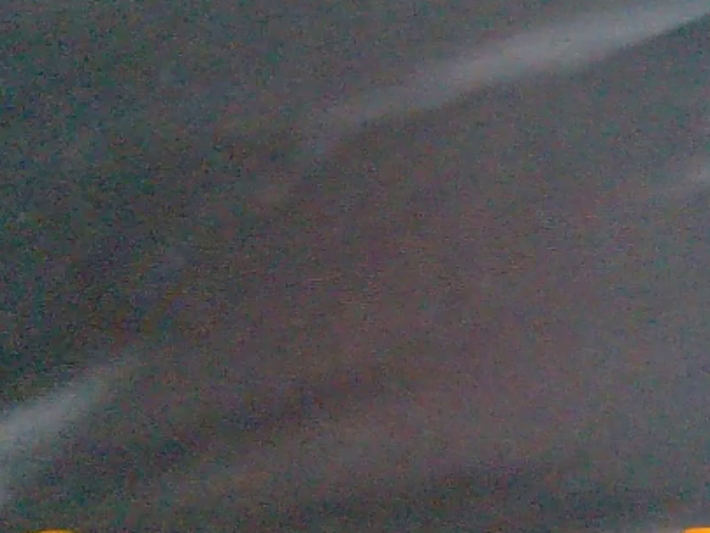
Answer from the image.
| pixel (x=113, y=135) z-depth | 5.3 inches. |
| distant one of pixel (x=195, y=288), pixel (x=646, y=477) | Pixel (x=646, y=477). |
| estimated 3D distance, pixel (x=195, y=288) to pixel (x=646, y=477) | 5.2 inches. |
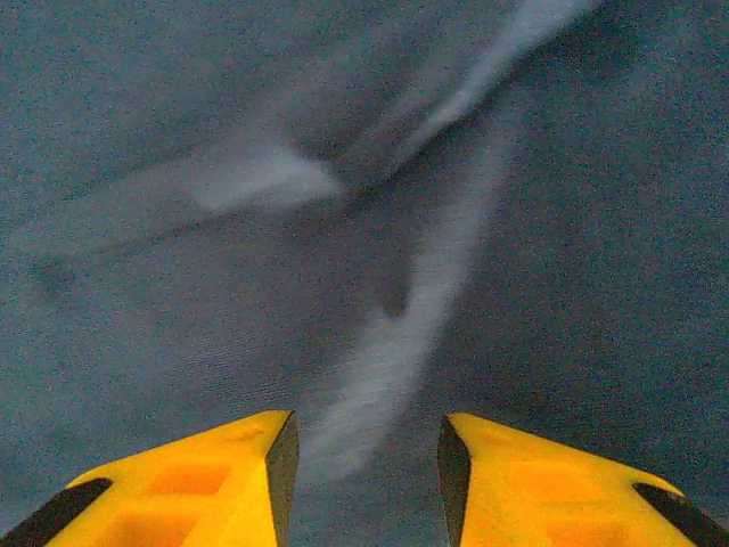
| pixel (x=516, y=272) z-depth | 3.9 inches. |
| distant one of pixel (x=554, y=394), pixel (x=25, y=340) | Pixel (x=25, y=340). |
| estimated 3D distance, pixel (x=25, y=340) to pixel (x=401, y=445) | 4.9 inches. |
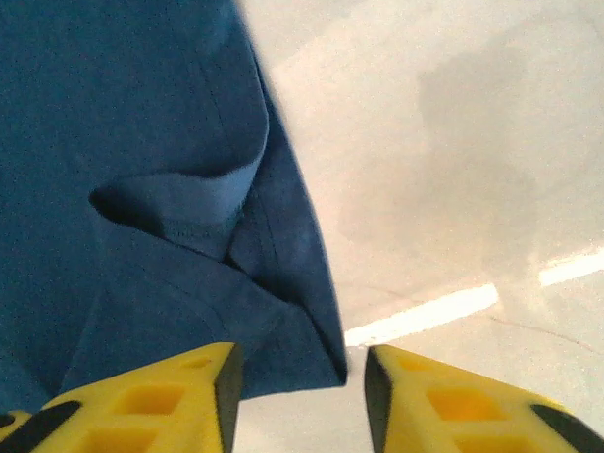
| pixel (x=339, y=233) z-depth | 5.4 inches. |
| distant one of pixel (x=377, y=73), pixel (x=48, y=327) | Pixel (x=48, y=327). |
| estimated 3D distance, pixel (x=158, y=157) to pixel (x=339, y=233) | 3.1 inches. |
